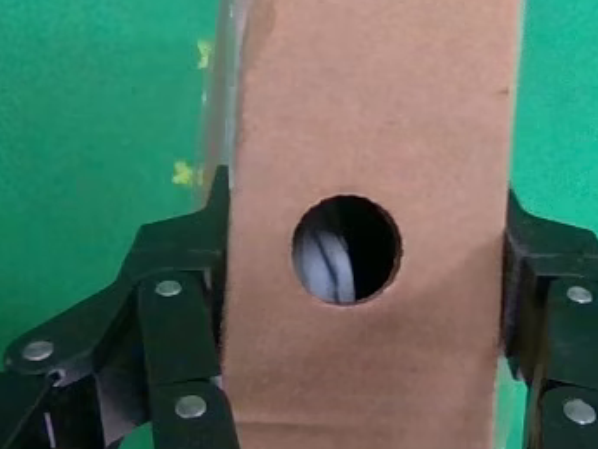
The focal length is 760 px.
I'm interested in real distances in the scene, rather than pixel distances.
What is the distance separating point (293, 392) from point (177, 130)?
0.836 ft

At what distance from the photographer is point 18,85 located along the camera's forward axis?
360 mm

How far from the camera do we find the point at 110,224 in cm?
36.5

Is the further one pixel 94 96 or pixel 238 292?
pixel 94 96

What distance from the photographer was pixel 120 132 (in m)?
0.365

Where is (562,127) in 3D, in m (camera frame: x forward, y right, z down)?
(0.384, 0.136, -0.050)

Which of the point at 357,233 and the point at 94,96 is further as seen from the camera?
the point at 94,96

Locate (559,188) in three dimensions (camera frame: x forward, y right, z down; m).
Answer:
(0.384, 0.134, -0.019)

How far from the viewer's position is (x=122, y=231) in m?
0.366

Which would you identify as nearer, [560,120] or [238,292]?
[238,292]

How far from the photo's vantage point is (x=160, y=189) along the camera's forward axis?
1.204 feet

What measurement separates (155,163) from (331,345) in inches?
9.94

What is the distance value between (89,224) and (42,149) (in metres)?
0.042

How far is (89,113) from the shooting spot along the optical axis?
1.192 feet

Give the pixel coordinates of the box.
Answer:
[383, 16]

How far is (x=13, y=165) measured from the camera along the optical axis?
0.360 meters

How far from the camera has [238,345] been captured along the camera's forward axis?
0.130m

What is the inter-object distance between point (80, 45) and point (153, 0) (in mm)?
41
